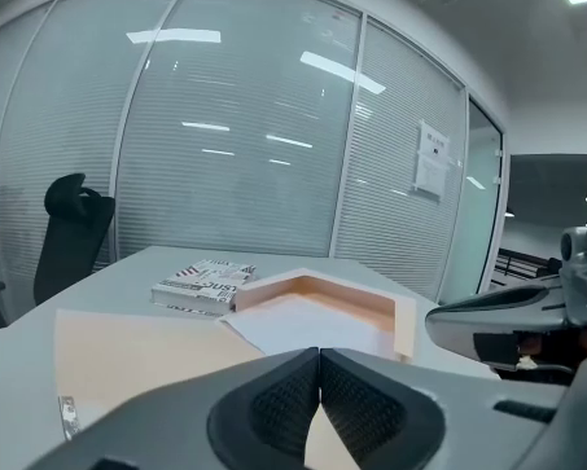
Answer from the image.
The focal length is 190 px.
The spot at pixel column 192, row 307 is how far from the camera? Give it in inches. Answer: Approximately 14.0 in.
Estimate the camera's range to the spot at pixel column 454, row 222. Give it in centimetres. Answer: I'd estimate 126.6 cm.
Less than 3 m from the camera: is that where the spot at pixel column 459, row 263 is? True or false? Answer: True
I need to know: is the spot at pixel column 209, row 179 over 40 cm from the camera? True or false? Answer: True
